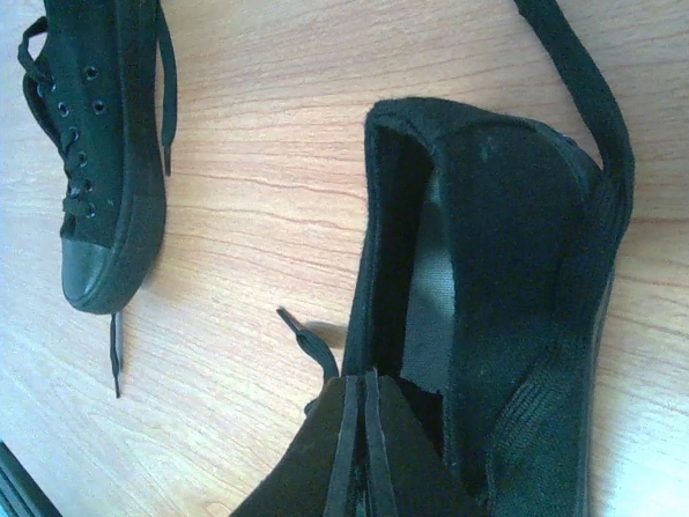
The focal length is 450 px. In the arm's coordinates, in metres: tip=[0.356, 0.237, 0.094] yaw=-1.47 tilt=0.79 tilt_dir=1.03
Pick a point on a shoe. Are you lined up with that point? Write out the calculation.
Shoe: pixel (505, 286)
Where the gripper would land if lowered straight down: (509, 334)
Error right in the picture ≈ 0.016 m
Error up in the picture ≈ 0.021 m
Picture right, in the arm's axes = (cos(yaw), sin(yaw)) = (cos(-1.47), sin(-1.47)) = (0.101, -0.995)
Picture up, in the arm's axes = (-sin(yaw), cos(yaw)) = (0.995, 0.101)
Move = error right × picture right + error up × picture up = 0.016 × (0.101, -0.995) + 0.021 × (0.995, 0.101) = (0.023, -0.014) m
Goal = tip + move = (0.356, 0.237) + (0.023, -0.014) = (0.379, 0.223) m
Distance to move = √(0.023² + (-0.014)²) = 0.027 m
Lined up (within 0.02 m)? 0.027 ≥ 0.02, so no
